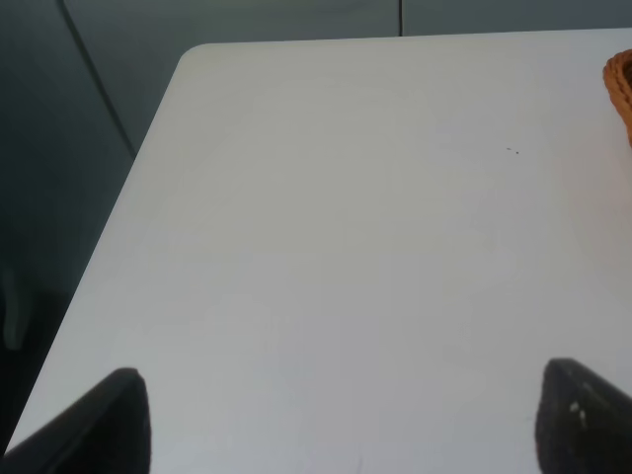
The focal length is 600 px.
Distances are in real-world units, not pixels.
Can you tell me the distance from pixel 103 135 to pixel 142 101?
113mm

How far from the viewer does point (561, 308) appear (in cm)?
41.1

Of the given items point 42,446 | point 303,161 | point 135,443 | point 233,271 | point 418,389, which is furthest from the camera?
point 303,161

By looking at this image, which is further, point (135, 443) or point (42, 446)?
point (135, 443)

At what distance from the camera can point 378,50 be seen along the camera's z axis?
635mm

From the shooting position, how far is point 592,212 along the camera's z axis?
46.4 centimetres

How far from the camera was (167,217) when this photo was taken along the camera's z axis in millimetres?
496

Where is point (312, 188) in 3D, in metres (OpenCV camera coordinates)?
(-0.008, -0.045, 0.506)

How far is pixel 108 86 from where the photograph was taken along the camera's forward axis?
88.0cm

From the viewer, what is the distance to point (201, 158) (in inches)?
21.33

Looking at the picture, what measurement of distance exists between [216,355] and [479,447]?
0.580ft

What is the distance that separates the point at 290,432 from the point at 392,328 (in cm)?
9.7

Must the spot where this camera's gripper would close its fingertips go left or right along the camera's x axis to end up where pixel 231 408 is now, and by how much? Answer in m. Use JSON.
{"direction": "left", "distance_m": 0.060}

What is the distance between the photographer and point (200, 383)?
39.3 centimetres

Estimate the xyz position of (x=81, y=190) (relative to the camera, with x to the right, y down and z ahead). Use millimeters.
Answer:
(-416, -88, 1046)

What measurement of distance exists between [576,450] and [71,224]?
1.124m

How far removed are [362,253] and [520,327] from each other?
4.87 inches

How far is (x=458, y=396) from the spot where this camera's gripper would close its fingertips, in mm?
271

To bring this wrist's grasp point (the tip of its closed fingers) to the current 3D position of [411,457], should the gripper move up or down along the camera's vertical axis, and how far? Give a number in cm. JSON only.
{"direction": "down", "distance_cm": 9.7}

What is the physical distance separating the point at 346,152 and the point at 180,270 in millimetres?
180

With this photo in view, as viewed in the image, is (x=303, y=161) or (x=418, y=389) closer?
(x=418, y=389)

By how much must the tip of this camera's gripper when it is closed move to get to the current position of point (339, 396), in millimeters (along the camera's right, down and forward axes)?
(8, 68, 255)

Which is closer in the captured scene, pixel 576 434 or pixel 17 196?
pixel 576 434

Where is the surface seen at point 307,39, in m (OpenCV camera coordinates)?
(-0.017, -0.248, 0.740)

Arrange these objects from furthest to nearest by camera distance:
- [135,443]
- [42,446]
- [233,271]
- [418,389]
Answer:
[233,271] > [418,389] > [135,443] > [42,446]

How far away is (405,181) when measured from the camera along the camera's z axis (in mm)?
504

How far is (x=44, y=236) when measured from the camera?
1130 millimetres
